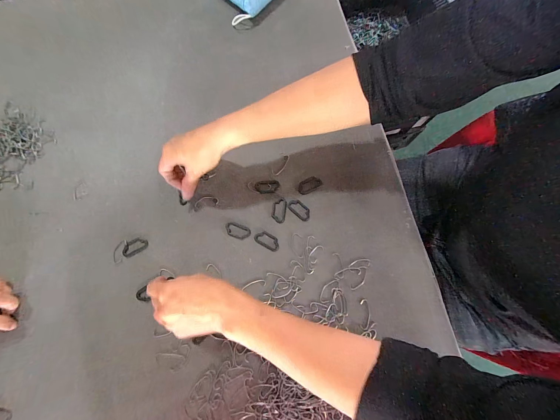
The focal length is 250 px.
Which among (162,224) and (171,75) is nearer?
(162,224)

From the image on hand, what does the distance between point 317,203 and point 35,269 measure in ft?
1.427

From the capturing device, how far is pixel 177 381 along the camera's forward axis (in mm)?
335

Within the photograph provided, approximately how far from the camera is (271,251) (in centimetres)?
36.5

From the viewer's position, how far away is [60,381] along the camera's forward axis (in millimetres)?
340

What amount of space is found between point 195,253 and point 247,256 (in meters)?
0.080

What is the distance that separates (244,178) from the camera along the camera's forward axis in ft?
1.277

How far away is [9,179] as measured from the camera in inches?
15.87

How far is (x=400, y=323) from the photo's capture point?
1.087ft

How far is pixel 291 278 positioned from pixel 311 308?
0.050m

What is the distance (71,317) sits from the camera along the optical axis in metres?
0.349

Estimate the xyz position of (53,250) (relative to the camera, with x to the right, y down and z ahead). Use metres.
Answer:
(-0.344, 0.062, 0.375)

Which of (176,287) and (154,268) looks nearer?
(176,287)

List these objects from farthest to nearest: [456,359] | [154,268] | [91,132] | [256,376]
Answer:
[91,132] → [154,268] → [256,376] → [456,359]

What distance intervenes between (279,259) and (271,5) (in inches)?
18.45

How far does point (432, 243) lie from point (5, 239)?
70.4 cm

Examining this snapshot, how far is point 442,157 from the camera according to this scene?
1.507 feet

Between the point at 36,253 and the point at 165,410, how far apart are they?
11.79 inches

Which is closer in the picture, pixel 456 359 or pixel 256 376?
pixel 456 359

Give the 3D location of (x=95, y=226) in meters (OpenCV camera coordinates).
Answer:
(-0.287, 0.026, 0.383)

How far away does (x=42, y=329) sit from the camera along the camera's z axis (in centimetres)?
35.2

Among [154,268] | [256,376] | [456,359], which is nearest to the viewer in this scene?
[456,359]

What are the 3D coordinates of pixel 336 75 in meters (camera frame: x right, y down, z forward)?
(0.065, -0.153, 0.281)
